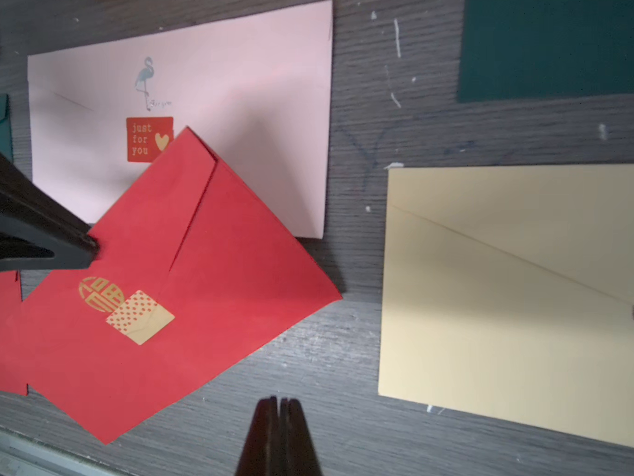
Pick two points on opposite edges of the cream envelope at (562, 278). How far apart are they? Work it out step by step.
Real span ≈ 11.1 cm
Edges: (562, 165), (562, 431)
Span in pixels = 431 − 165 = 266 px
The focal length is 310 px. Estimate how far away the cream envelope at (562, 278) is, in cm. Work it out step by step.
Depth = focal length × real span ÷ span in pixels = 310 × 11.1 ÷ 266 = 12.9 cm
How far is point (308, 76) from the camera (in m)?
0.161
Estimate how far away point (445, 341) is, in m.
0.153
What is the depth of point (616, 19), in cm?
12.0
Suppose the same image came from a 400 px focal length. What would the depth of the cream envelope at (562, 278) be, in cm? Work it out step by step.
Depth = focal length × real span ÷ span in pixels = 400 × 11.1 ÷ 266 = 16.7 cm
